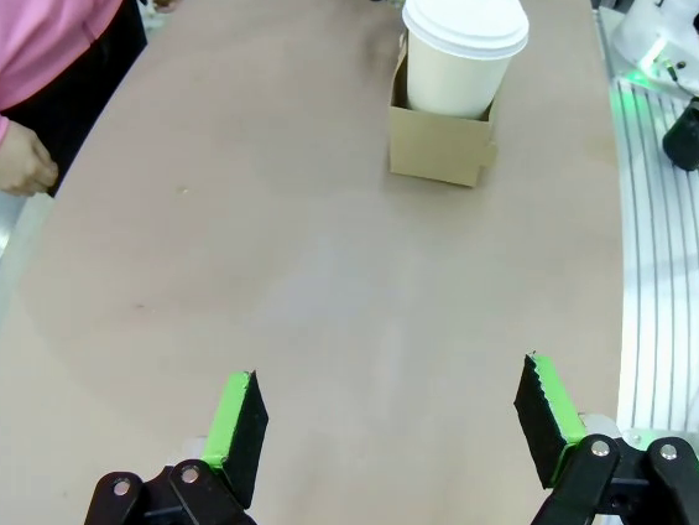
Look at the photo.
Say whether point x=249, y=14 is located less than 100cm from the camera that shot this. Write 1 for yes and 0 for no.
1

